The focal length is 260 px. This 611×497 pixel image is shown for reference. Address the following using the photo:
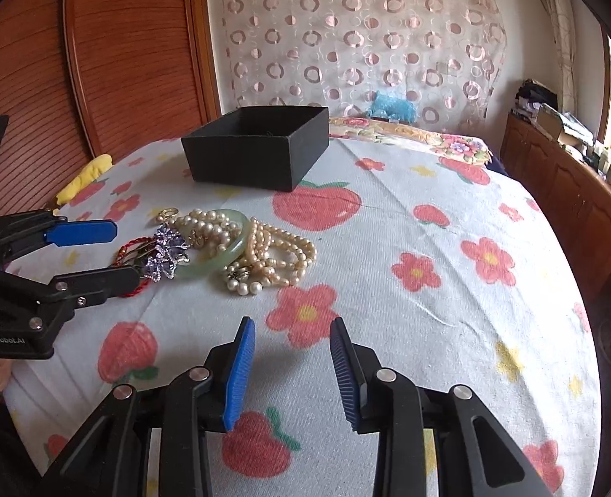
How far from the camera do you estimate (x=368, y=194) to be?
0.241m

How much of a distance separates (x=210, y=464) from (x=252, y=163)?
9.33 inches

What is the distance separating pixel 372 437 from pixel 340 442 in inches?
0.60

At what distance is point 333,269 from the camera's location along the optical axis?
0.173 m

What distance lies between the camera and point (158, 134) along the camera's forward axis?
976 millimetres

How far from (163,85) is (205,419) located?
133.0 centimetres

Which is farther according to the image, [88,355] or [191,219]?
[191,219]

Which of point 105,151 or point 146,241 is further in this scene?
point 105,151

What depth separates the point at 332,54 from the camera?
1.606 metres

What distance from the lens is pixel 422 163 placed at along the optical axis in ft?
0.975

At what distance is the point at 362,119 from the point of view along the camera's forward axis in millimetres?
1320

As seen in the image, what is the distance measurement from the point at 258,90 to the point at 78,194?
6.882 feet

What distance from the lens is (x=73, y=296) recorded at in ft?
0.289

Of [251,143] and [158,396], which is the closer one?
[158,396]

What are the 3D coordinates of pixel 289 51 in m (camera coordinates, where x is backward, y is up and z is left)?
(-1.664, 1.602, 0.107)

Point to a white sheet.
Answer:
(420, 239)

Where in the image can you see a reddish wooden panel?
(96, 61)

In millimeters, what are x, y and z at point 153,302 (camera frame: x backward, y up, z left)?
(-155, -36, 105)

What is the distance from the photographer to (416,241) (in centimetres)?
19.1
